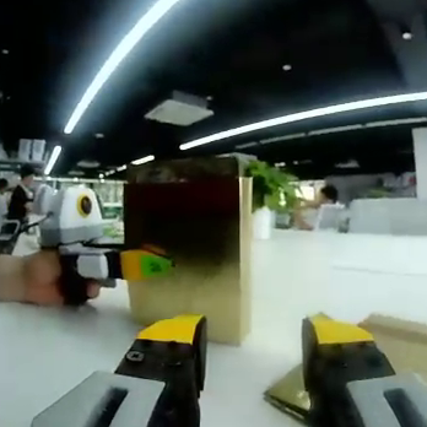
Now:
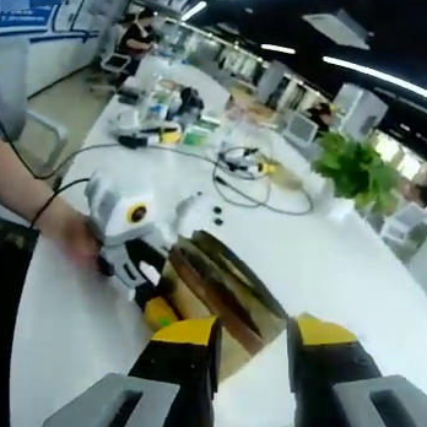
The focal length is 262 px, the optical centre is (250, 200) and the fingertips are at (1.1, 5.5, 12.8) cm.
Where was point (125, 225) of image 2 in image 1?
[77, 217]
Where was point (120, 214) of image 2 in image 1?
[70, 202]
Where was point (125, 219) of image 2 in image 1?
[75, 208]
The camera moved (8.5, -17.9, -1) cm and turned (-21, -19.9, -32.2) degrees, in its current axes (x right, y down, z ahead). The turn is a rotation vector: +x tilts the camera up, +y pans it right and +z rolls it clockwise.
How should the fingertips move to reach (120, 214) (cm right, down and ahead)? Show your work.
Same point in image 1: (70, 202)
Lens distortion: too large to triangulate
Depth by eye ≈ 26.2 cm
Right of the camera ≈ -14.3 cm
Down from the camera ≈ 1.5 cm
Offset = (right, down, depth) - fingertips = (-14.3, 1.5, 26.2) - (1.1, 5.5, 12.8) = (-15.4, -4.0, 13.4) cm
Between the fingers? no
